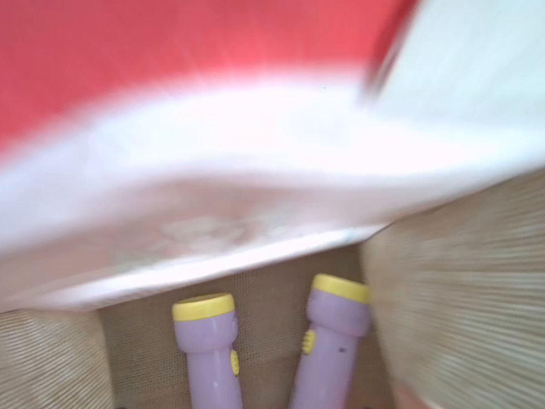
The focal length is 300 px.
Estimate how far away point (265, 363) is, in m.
0.245
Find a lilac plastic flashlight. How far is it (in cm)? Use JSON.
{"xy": [338, 309], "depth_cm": 21.3}
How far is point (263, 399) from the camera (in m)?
0.243
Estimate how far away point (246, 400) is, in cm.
24.3
